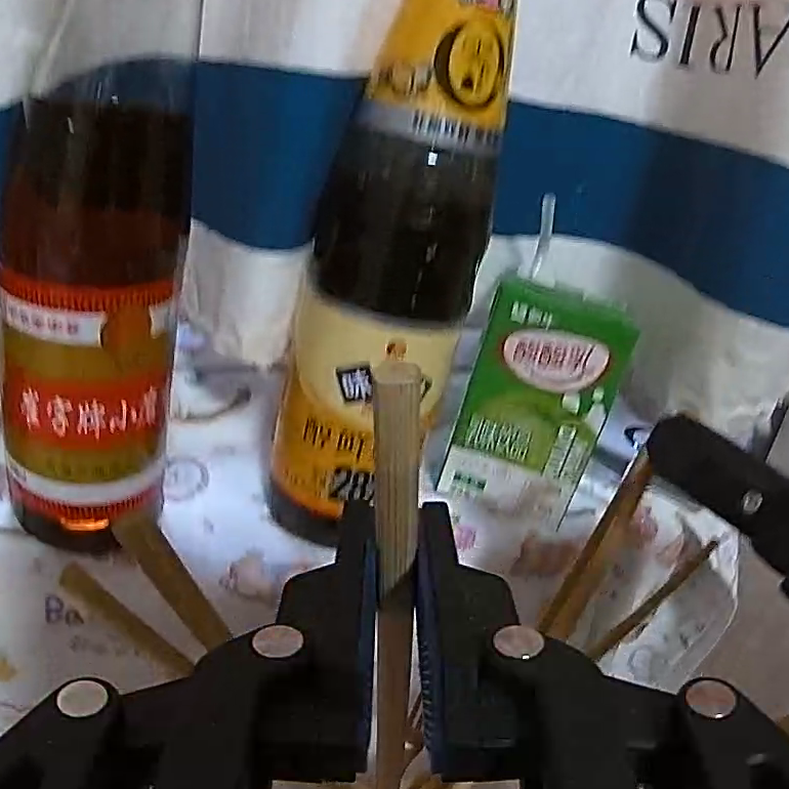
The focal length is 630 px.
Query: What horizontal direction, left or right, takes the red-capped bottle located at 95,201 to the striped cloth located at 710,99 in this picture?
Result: right
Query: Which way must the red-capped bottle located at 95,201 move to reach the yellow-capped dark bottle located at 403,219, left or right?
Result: right
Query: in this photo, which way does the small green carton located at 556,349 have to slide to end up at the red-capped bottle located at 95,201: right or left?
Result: left
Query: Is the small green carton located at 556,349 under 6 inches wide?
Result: yes
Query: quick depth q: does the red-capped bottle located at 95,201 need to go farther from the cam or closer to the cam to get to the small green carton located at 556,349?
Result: farther
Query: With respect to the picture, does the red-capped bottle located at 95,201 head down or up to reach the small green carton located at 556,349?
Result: down
